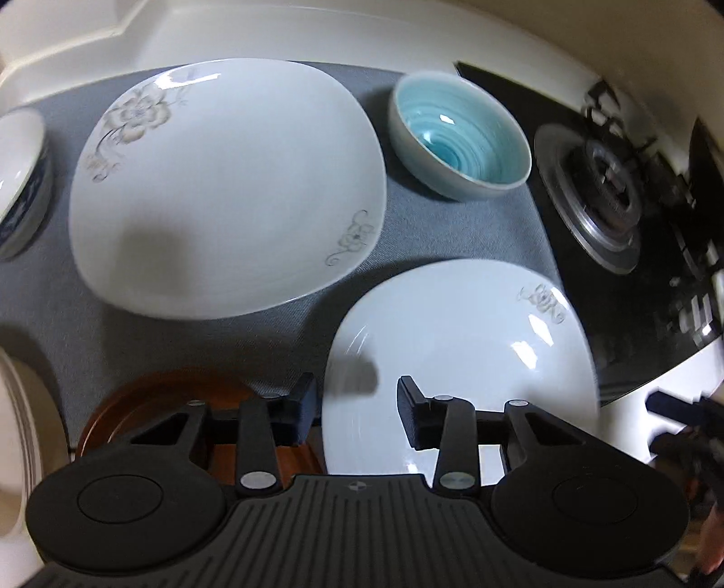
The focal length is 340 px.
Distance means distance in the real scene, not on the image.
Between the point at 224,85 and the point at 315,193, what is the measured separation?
4.68 inches

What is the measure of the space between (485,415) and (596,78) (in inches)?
25.22

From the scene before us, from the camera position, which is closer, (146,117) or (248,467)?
(248,467)

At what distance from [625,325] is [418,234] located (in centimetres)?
25.5

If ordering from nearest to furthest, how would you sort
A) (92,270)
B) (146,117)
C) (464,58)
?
1. (92,270)
2. (146,117)
3. (464,58)

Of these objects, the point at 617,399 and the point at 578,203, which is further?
the point at 578,203

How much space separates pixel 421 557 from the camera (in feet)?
0.138

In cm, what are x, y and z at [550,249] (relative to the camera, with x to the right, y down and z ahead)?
(16.8, -4.8, 25.8)

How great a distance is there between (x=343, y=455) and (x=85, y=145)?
9.11 inches

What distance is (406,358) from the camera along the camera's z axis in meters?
0.180

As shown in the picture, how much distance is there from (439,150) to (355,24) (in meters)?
0.209

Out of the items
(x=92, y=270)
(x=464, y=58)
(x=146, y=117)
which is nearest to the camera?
(x=92, y=270)

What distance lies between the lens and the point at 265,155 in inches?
7.87

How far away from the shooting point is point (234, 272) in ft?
0.554

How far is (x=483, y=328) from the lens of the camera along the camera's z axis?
20.3 centimetres

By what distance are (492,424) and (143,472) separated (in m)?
0.094

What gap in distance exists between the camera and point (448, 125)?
24.9 cm

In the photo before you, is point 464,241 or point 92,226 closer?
point 92,226

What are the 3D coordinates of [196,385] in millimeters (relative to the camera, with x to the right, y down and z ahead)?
(-82, 41, 157)

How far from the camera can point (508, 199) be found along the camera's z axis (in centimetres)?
25.8

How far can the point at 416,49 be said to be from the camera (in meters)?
0.298

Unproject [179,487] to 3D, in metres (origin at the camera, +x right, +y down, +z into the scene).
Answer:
(-0.036, 0.037, 0.055)

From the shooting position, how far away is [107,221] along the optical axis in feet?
0.480
